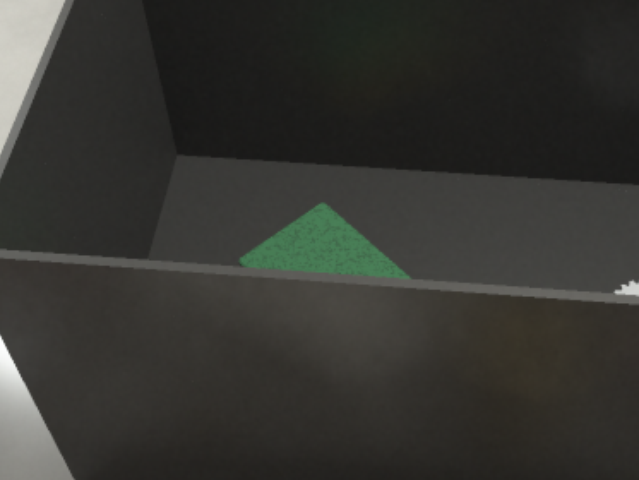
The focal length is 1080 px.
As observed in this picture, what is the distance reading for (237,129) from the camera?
755 millimetres

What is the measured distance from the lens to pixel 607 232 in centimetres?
72.2

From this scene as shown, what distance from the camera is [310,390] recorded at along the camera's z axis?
513 mm

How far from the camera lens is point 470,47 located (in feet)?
2.19

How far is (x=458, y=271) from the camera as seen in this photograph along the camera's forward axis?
0.71 m

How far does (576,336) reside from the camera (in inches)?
17.72

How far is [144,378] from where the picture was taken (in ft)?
1.72
